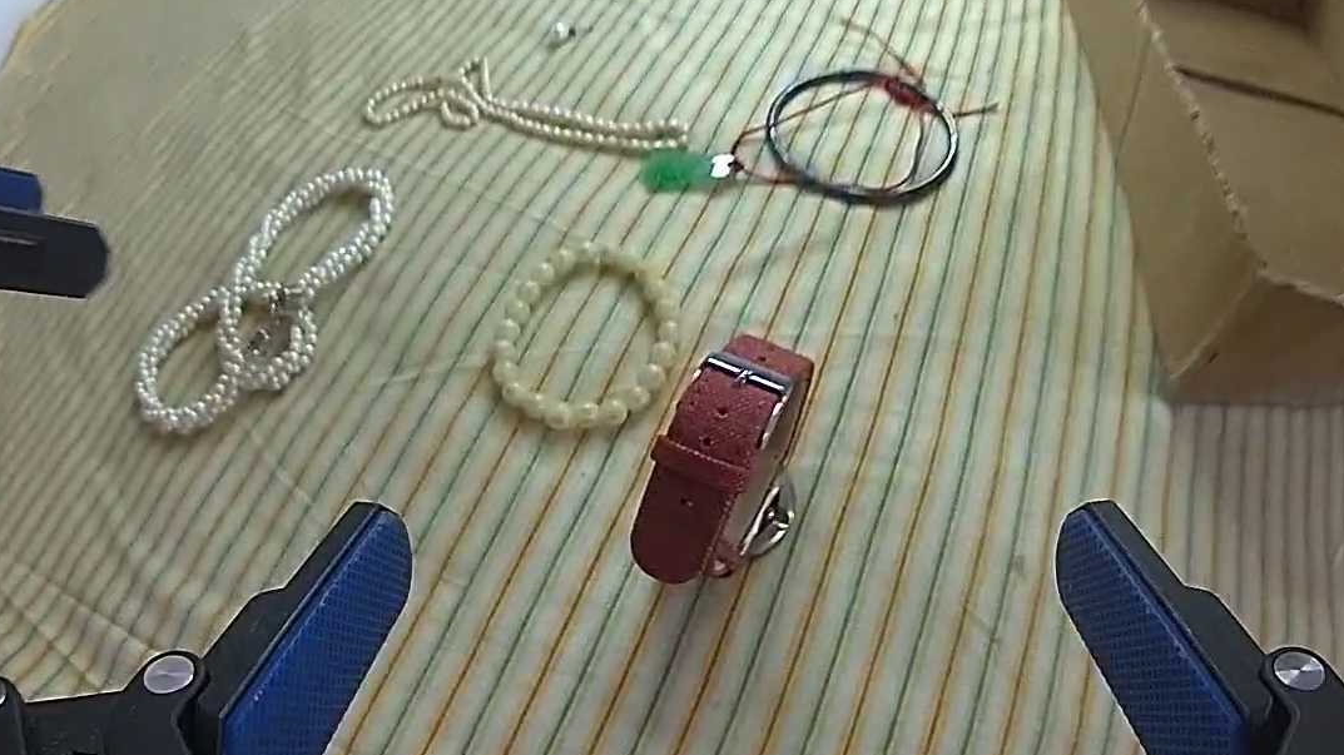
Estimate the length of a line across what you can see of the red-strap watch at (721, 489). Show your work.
Physical size ≈ 5.7 cm
Opposite edges: (698, 582), (760, 338)
Apparent size = √((760 - 698)² + (582 - 338)²) = 252 px
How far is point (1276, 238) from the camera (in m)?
0.24
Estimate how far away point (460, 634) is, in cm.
17.5
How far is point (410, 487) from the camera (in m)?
0.20
